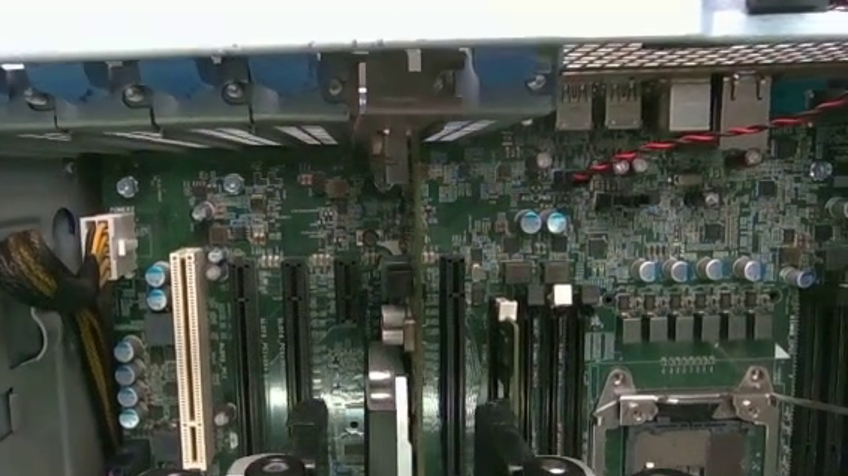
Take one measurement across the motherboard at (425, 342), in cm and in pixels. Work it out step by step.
Actual span ≈ 28.1 cm
Edge pixels: (118, 396), (824, 273)
Apparent span = √((824 − 118)² + (396 − 273)²) = 717 px
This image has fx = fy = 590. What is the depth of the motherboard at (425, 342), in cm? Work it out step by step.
Distance from the camera = focal length × actual span / apparent span = 590 × 28.1 / 717 = 23.1 cm
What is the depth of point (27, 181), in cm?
19.0
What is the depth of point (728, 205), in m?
0.229
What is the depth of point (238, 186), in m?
0.228
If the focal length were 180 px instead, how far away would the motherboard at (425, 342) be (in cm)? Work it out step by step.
Distance from the camera = focal length × actual span / apparent span = 180 × 28.1 / 717 = 7.1 cm
